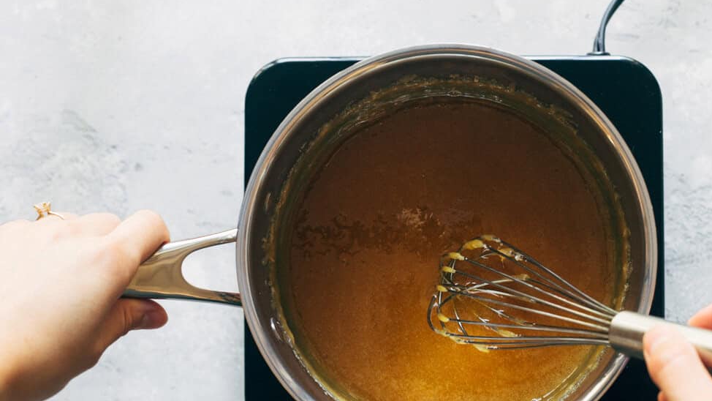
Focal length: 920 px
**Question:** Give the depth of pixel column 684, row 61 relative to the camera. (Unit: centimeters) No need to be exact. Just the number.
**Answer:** 57

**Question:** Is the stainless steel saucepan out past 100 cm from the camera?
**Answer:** no

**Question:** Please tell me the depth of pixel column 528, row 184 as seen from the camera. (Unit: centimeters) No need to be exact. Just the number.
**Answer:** 51

